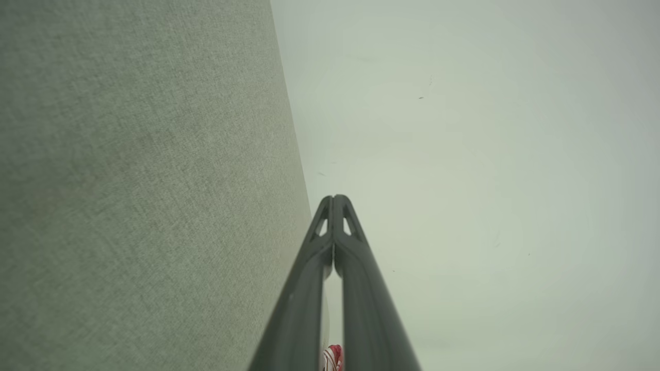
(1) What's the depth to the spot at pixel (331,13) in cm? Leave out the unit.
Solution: 47.1
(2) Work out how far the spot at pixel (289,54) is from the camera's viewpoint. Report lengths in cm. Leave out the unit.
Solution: 50.4
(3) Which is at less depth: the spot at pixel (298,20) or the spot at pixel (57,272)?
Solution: spot at pixel (57,272)
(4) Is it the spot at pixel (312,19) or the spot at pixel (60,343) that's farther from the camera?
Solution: spot at pixel (312,19)
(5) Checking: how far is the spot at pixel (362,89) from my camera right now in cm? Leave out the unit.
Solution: 49.5
